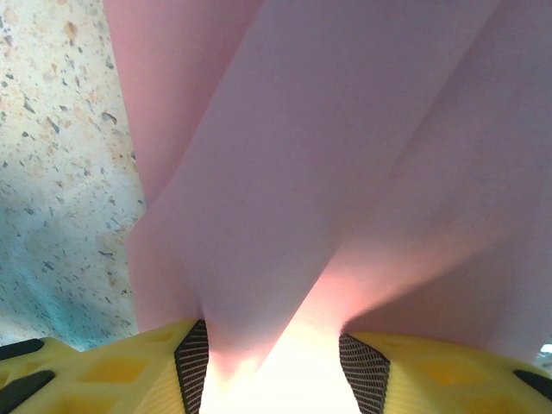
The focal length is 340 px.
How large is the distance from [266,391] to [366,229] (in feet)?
0.238

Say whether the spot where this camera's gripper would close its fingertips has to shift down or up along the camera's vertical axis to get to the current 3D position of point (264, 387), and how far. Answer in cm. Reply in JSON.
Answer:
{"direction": "down", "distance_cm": 2.3}

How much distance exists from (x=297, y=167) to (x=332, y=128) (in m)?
0.011

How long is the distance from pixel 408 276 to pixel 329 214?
0.022 m

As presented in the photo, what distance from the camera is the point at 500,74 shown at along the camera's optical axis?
49mm

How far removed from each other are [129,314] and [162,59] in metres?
0.098

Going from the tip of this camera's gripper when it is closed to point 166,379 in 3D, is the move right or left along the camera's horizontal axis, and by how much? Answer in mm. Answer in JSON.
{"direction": "left", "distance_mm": 23}

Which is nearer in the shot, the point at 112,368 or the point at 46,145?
the point at 112,368

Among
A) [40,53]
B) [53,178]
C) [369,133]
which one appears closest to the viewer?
[369,133]

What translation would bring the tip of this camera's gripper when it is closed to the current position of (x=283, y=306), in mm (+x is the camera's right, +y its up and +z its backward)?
(0, 10, 5)

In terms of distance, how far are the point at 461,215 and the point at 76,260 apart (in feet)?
0.409

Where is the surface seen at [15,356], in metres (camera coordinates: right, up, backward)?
(-0.089, -0.050, -0.114)

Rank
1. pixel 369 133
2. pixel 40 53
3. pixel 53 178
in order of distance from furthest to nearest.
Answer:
pixel 53 178
pixel 40 53
pixel 369 133

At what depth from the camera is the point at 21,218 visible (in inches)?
4.84

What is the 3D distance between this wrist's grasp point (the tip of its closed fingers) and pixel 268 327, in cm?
0.4

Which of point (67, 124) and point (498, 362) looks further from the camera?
point (67, 124)

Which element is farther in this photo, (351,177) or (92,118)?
(92,118)

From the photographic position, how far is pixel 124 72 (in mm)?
74

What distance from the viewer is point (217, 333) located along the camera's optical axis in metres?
0.102

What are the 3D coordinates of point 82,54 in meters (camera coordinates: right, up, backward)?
(-0.044, 0.035, -0.076)

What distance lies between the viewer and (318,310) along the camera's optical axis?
0.084m

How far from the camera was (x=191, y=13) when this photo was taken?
6.1cm

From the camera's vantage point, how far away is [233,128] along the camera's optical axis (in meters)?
0.068

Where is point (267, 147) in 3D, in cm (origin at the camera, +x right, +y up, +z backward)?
(-0.2, 1.2, -6.7)

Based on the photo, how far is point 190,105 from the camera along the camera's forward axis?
71mm

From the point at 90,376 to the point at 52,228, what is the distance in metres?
0.074

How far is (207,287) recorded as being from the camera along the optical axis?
0.308 feet
